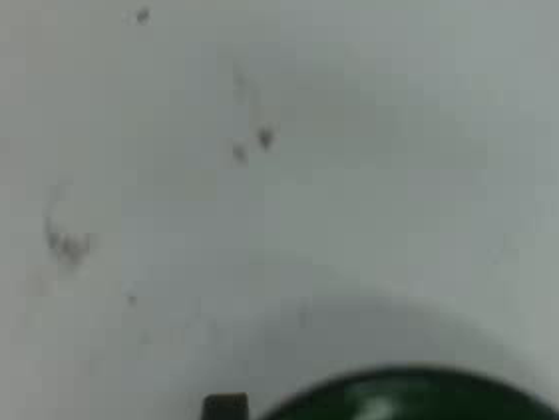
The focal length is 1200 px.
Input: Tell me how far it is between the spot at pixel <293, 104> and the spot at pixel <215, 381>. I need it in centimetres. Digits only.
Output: 10.6
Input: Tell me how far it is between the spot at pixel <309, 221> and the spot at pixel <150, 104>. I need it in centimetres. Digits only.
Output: 7.4
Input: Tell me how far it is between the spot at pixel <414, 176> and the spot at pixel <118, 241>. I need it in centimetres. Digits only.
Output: 10.9
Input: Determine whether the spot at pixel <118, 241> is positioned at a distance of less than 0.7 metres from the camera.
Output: yes
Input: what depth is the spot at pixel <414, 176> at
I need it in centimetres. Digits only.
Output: 43.4
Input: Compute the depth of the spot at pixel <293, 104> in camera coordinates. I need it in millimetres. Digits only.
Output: 444
